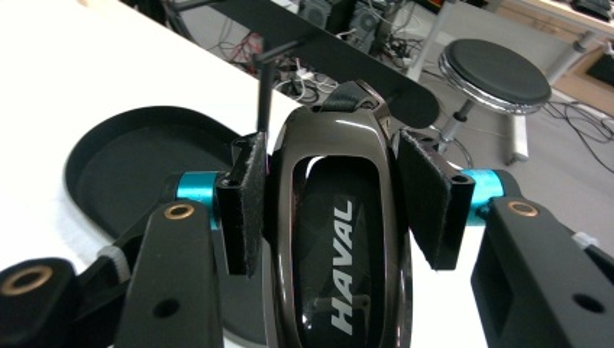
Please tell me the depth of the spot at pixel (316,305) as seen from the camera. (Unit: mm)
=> The camera is 86 mm from the spot at pixel (316,305).
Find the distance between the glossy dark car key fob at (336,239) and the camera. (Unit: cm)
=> About 9.1 cm.
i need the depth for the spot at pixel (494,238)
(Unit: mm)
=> I'd say 69 mm.
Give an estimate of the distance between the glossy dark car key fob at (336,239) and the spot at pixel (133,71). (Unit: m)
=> Looks like 0.427 m.
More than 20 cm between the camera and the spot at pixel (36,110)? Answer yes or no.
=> Yes
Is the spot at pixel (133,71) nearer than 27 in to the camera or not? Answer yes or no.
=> Yes
